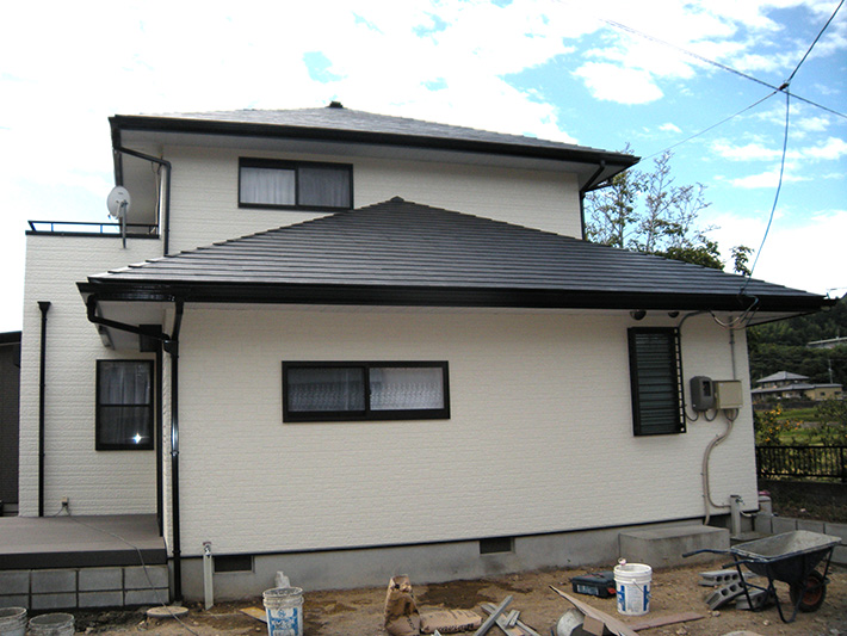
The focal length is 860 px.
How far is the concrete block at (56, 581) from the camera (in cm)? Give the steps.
Opposite edges: (31, 582), (76, 580)
Actual size: about 38.2 cm
Size in the image = sqrt((76 - 31)^2 + (582 - 580)^2) = 45 px
Distance from the camera = focal length * actual size / size in the image = 860 * 38.2 / 45 = 730.0 cm
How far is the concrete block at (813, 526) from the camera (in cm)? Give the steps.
Opposite edges: (795, 524), (825, 527)
Actual size: about 31.2 cm
Size in the image = sqrt((825 - 795)^2 + (527 - 524)^2) = 30 px
Distance from the camera = focal length * actual size / size in the image = 860 * 31.2 / 30 = 894.4 cm
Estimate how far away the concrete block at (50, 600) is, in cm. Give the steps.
Opposite edges: (30, 602), (76, 600)
Actual size: about 38.8 cm
Size in the image = sqrt((76 - 30)^2 + (602 - 600)^2) = 46 px
Distance from the camera = focal length * actual size / size in the image = 860 * 38.8 / 46 = 725.4 cm
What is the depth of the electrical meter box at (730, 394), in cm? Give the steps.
Opposite edges: (714, 394), (743, 394)
Actual size: about 32.9 cm
Size in the image = 743 - 714 = 29 px
Distance from the camera = focal length * actual size / size in the image = 860 * 32.9 / 29 = 975.7 cm
